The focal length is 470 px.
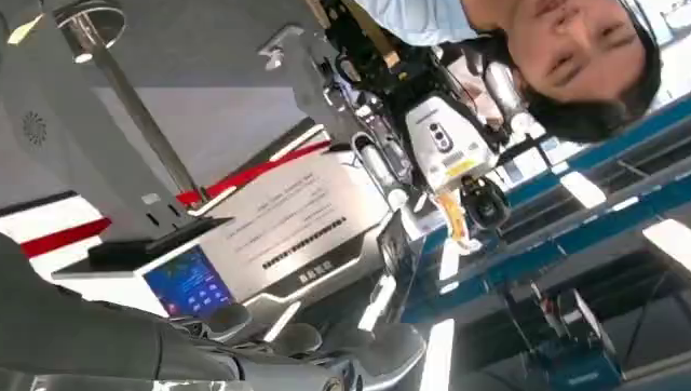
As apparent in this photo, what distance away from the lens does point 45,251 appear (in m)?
1.161

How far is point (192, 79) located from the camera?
3.142 m

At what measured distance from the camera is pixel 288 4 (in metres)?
3.114

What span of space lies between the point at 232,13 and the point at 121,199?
1788 mm

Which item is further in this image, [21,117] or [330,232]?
[330,232]

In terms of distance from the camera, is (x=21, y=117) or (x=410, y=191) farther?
(x=410, y=191)

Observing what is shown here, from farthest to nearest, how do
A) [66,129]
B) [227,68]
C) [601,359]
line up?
[227,68]
[601,359]
[66,129]

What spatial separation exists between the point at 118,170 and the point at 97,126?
0.489ft

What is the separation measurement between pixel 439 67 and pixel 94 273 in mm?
1553

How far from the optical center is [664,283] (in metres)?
3.040

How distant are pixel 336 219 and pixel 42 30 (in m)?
6.421

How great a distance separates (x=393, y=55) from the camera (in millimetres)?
1993

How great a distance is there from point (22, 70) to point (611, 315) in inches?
132.27

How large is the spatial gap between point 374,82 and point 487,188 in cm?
67.0

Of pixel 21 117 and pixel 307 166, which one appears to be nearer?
pixel 21 117

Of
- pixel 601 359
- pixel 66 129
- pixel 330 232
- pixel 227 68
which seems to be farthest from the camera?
pixel 330 232

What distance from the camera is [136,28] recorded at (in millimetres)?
2190

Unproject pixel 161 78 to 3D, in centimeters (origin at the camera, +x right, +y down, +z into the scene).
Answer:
(-113.1, -71.9, 281.6)

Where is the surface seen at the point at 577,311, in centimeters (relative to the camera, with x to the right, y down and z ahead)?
(95.6, 48.4, 199.0)

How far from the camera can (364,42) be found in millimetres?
2055

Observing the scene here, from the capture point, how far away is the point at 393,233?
5.154 m

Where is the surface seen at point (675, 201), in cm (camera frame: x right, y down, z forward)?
(246.4, 5.1, 369.7)

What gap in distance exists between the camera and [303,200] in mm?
7735
